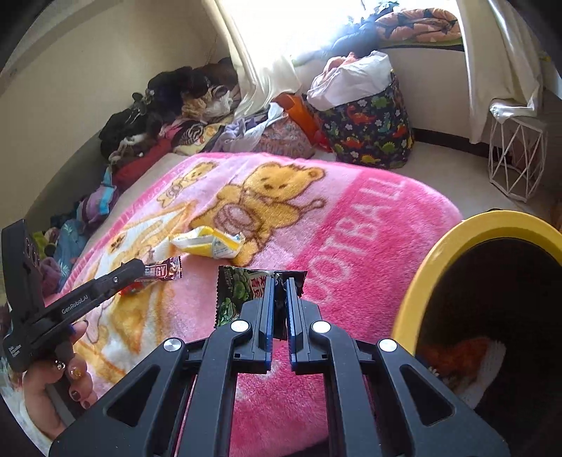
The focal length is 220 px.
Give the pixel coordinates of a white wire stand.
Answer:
(516, 155)

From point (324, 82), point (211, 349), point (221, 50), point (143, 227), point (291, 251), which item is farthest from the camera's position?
point (221, 50)

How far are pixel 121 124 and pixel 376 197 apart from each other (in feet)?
6.357

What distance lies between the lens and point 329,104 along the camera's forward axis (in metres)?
0.911

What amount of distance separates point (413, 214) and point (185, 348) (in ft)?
0.826

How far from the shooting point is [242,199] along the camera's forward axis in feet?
1.145

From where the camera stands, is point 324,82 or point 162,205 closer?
point 162,205

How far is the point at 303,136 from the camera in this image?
1417mm

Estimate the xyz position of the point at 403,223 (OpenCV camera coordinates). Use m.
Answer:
(0.137, -0.008, 0.212)

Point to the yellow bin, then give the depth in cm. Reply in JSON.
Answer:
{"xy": [432, 260], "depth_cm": 13.7}

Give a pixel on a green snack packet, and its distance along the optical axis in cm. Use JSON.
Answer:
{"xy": [239, 292], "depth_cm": 13.4}

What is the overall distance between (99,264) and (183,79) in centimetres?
146.1

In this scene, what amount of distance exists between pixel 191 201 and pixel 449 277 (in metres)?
0.477

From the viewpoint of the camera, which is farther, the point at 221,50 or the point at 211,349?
the point at 221,50

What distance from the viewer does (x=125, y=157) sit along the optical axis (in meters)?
1.214

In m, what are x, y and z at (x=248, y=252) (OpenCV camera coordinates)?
(-0.041, 0.029, 0.277)

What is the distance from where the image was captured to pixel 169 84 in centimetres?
123.5

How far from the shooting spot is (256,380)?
0.498ft

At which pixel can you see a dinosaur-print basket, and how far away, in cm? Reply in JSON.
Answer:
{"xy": [369, 130], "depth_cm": 92.2}

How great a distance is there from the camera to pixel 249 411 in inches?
5.25

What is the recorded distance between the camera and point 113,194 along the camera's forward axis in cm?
105.3
